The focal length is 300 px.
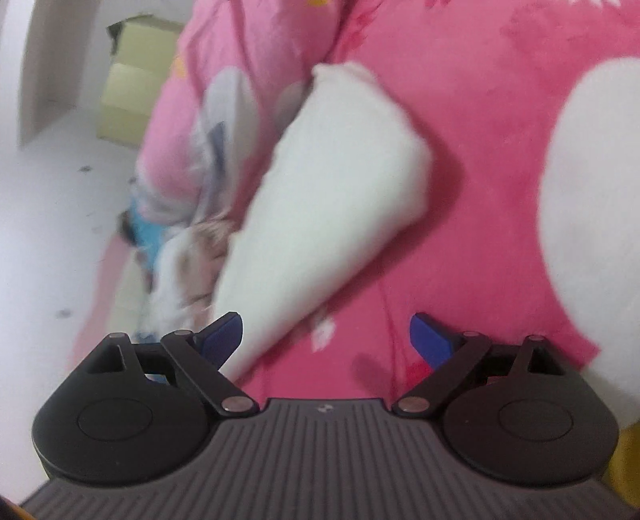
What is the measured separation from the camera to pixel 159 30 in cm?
147.3

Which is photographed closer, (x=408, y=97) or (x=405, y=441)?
(x=405, y=441)

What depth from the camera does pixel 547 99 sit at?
0.091 m

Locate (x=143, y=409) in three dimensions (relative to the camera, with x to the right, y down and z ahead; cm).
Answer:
(-3.9, 3.5, 4.9)

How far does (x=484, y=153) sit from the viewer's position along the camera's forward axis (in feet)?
0.397

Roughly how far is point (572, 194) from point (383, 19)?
0.343m

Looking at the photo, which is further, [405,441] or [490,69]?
[490,69]

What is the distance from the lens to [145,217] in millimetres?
716

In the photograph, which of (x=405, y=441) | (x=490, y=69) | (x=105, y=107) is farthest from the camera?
(x=105, y=107)

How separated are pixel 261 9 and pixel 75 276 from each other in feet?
5.559

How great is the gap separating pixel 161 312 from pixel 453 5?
29.00 inches

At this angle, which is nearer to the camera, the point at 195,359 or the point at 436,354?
the point at 195,359

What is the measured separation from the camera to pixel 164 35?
1.513 metres

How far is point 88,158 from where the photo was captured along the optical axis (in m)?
1.811

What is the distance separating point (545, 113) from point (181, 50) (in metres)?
0.651

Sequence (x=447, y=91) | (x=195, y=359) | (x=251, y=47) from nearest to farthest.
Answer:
(x=195, y=359) < (x=447, y=91) < (x=251, y=47)

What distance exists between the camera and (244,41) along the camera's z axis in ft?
1.332

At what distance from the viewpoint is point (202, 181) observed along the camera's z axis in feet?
1.857

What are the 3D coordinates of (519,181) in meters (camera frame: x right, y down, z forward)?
(0.080, -0.028, 0.102)

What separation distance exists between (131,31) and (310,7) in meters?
2.078

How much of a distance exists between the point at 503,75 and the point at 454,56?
53 mm

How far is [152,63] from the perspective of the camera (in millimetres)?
1633

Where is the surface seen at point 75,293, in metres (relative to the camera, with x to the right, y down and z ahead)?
(-1.378, 0.249, 1.217)
